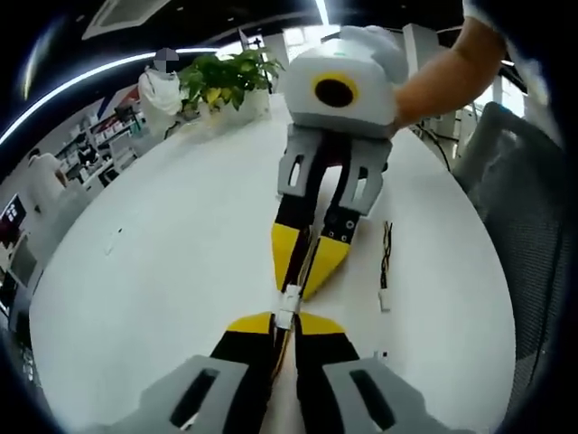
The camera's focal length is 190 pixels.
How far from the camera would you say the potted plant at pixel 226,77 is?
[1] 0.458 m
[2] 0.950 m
[1] 0.458 m

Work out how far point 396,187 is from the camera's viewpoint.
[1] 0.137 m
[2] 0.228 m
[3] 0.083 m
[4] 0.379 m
[2] 0.228 m

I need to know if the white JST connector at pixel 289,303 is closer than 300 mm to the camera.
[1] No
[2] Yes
[2] Yes

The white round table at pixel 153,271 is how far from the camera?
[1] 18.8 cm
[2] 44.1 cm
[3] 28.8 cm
[1] 18.8 cm

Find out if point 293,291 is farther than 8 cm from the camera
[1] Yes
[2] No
[1] Yes

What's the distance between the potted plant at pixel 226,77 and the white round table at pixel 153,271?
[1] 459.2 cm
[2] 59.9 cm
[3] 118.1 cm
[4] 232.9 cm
[2] 59.9 cm

